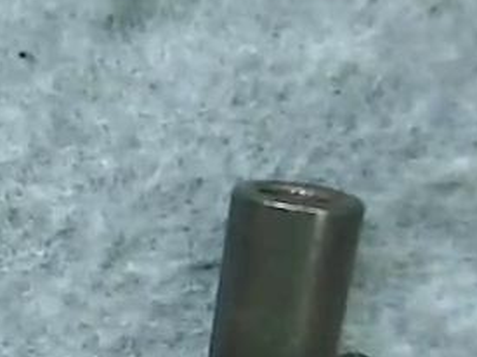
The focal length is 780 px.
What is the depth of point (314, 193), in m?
0.12
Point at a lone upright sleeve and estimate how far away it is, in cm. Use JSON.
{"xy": [281, 314], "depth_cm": 12.4}
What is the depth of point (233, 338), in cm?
12.8
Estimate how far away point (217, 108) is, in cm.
13.5
